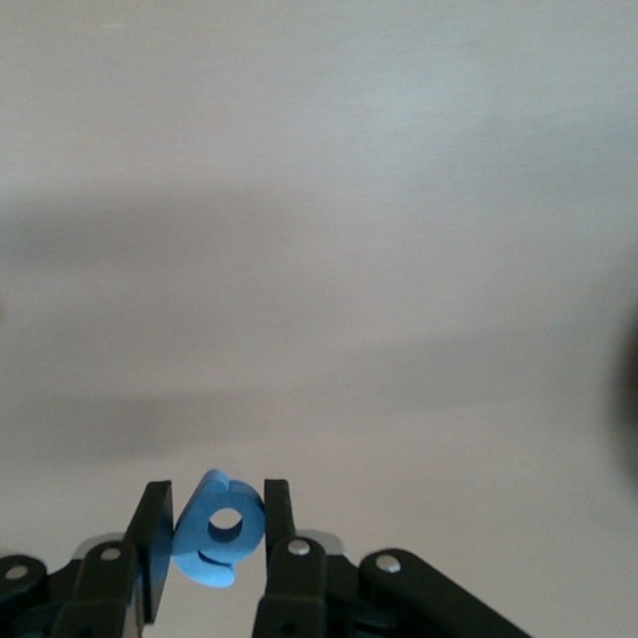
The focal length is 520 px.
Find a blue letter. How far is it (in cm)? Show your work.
Position in the image: (217, 529)
Edges: (192, 580), (245, 483)
Apparent span = √((245 - 192)² + (580 - 483)²) = 111 px
Real span ≈ 3.4 cm
Distance from the camera = focal length × real span / apparent span = 520 × 3.4 / 111 = 15.9 cm
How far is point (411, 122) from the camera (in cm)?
21.6
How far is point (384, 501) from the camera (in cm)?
26.7
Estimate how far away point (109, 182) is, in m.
0.22
